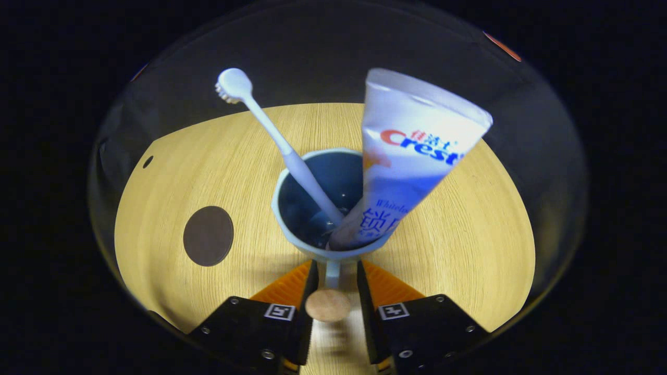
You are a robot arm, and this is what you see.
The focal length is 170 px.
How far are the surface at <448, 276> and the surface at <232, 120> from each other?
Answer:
They're about 0.468 metres apart.
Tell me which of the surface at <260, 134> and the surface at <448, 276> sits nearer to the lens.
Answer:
The surface at <448, 276> sits closer.
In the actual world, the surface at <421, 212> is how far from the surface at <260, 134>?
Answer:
The distance is about 0.273 metres.
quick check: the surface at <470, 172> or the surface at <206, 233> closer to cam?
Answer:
The surface at <206, 233> is nearer the lens.
